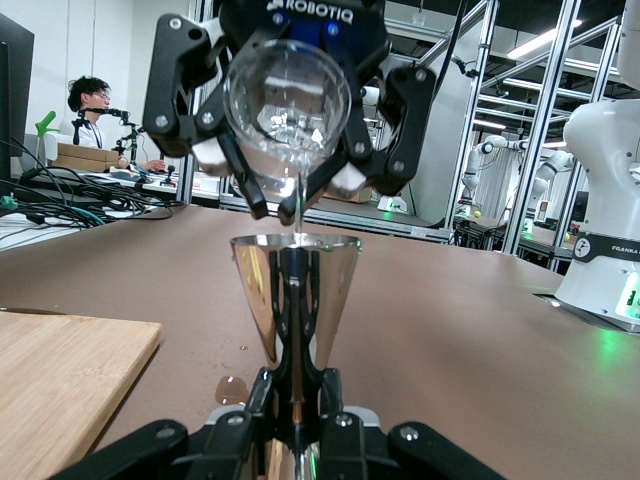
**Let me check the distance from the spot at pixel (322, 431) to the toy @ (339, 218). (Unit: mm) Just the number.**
toy not found

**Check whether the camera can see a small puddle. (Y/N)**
Y

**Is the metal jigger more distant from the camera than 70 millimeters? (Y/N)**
Y

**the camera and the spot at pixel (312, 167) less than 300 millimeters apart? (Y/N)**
Y

